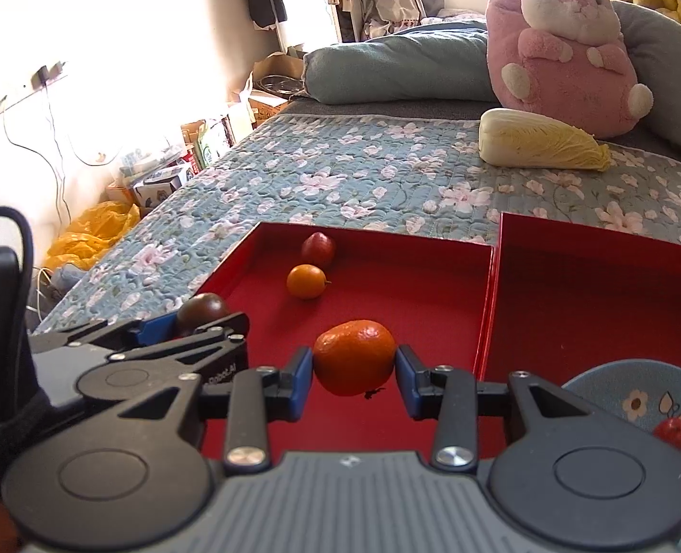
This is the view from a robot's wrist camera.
The camera depth at the spot at pixel 506,394 is 84 mm.
The tangerine seen at 354,364 is at a depth of 132 mm.
The picture puts the floral bedspread seen at 346,183 at a depth of 471 mm.
Of the spot at pixel 90,137 and the red tray seen at 422,280, the shallower in depth is the red tray seen at 422,280.
The distance from the camera to the spot at pixel 262,62 is 1784 mm.
The spot at pixel 517,83 appears at a camera distance of 463 mm.
The vector from the red tray seen at 422,280 to the floral bedspread seen at 346,183 has a length of 218 mm.
In this image, the depth of the spot at pixel 394,24 is roughly 1761 mm.
